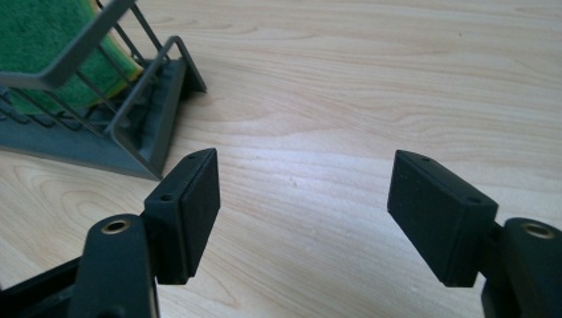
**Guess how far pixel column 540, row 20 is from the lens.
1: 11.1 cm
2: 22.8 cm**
2

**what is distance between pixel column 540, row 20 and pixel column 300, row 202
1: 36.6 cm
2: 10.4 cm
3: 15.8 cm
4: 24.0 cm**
4

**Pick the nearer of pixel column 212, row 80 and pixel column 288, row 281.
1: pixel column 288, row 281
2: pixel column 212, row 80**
1

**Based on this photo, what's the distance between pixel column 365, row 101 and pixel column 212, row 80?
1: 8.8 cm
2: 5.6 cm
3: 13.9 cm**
3

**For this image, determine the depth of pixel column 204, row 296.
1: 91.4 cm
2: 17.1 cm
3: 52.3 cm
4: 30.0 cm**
2

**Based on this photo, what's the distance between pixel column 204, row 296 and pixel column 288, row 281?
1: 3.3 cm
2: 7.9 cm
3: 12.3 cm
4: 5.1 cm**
4

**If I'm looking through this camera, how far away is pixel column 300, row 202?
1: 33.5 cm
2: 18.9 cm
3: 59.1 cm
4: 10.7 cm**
2

